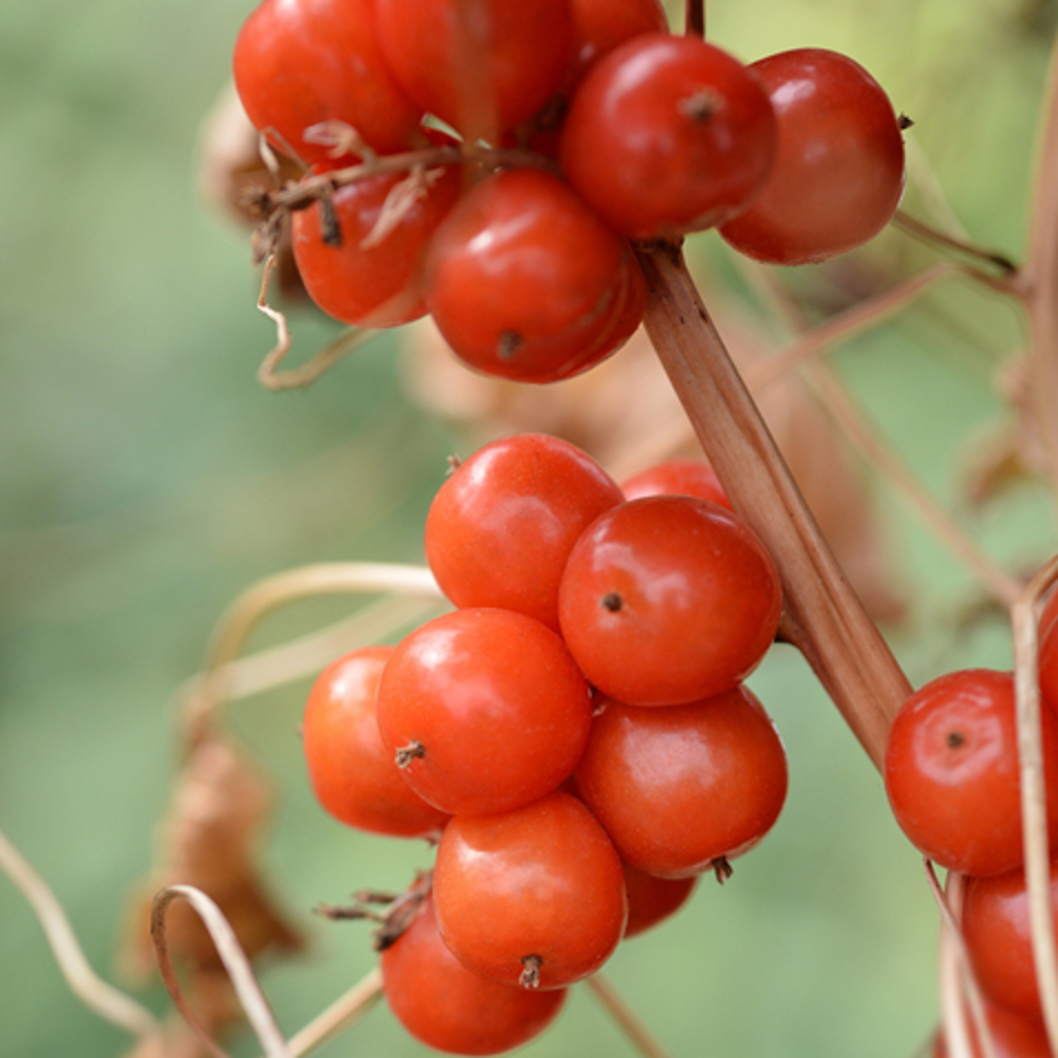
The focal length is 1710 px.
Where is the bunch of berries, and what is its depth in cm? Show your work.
Pixel: (557, 728)
Endpoints: (451, 1048), (642, 475)
Span in the image = sqrt((642 - 451)^2 + (1048 - 475)^2) = 604 px
Real span ≈ 3.3 cm
Depth = focal length * real span / span in the image = 1710 * 3.3 / 604 = 9.3 cm
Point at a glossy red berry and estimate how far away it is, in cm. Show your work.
Pixel: (668, 602)
Endpoints: (562, 624), (777, 577)
Span in the image = sqrt((777 - 562)^2 + (624 - 577)^2) = 220 px
Real span ≈ 1.1 cm
Depth = focal length * real span / span in the image = 1710 * 1.1 / 220 = 8.6 cm
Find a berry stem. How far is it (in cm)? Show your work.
Pixel: (772, 506)
Endpoints: (644, 249), (883, 755)
Span in the image = sqrt((883 - 644)^2 + (755 - 249)^2) = 560 px
Real span ≈ 3.1 cm
Depth = focal length * real span / span in the image = 1710 * 3.1 / 560 = 9.5 cm
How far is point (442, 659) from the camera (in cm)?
9.2
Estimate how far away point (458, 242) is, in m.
0.082
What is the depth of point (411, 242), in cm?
8.7
